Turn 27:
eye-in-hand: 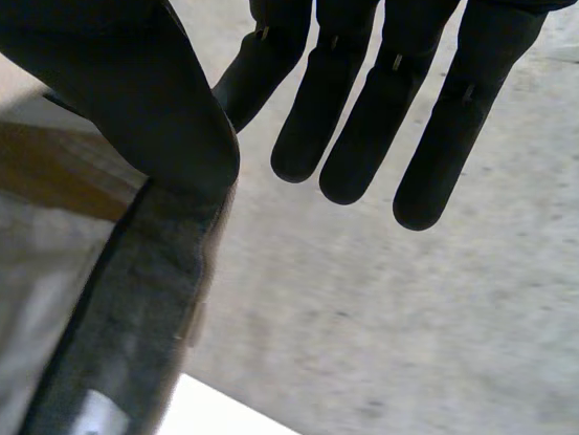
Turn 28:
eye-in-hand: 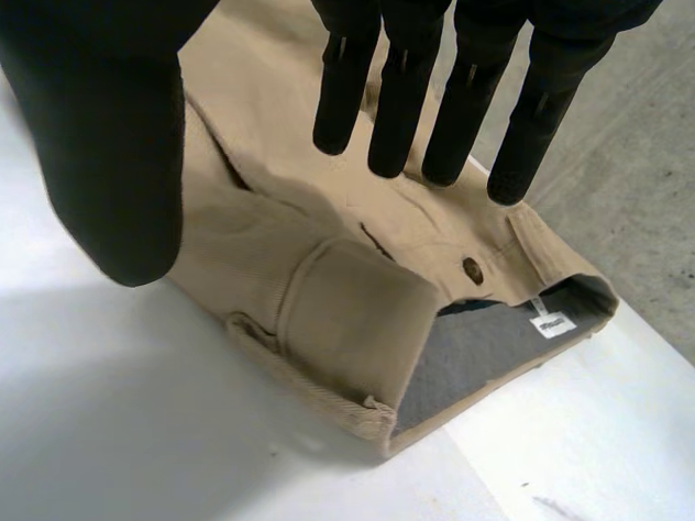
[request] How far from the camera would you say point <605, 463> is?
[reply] 9.4 inches
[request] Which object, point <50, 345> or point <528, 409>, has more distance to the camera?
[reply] Point <528, 409>
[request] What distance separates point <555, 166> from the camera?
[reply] 25.2 inches
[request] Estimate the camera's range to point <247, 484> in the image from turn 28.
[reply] 5.5 inches
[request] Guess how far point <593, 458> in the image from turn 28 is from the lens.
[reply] 9.3 inches
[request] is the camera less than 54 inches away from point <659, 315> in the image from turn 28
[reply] Yes
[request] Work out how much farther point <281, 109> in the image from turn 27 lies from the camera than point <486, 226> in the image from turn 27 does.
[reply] 4.3 inches
